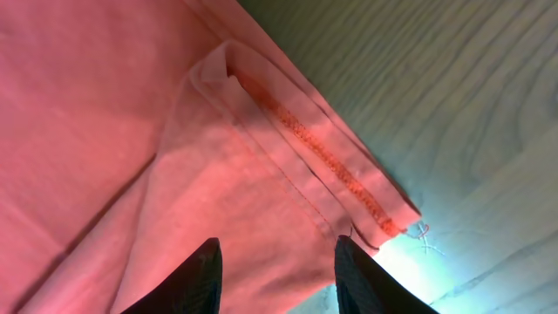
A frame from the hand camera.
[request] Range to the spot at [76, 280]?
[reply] 18.1 cm
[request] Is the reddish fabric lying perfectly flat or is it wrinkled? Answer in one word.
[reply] Wrinkled
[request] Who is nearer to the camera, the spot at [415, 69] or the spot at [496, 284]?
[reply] the spot at [415, 69]
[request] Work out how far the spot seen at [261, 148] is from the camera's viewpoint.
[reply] 15.4 cm
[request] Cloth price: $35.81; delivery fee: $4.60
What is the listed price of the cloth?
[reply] It is $35.81
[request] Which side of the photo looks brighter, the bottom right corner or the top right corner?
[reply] The bottom right corner
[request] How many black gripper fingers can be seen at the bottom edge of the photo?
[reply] Two black gripper fingers can be seen.
